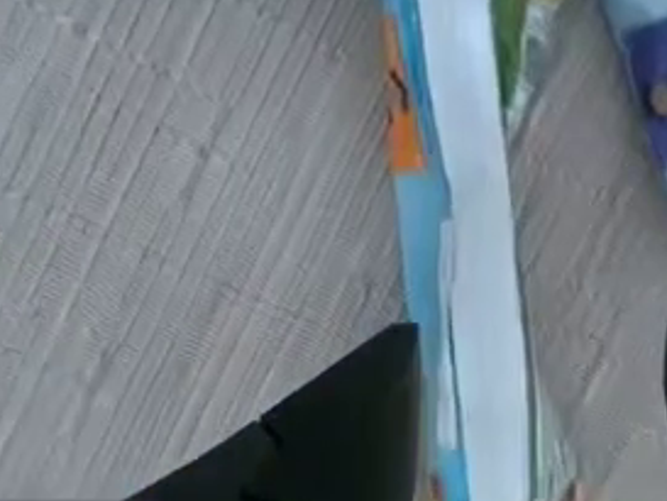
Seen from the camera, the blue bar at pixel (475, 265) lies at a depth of 15.4 centimetres.
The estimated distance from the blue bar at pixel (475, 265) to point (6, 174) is 9.5 centimetres.
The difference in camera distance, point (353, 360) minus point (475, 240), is -6.1 centimetres.
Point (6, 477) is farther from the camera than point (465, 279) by 2.6 centimetres.
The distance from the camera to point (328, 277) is 17.3 centimetres.
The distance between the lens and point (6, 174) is 17.0 centimetres.
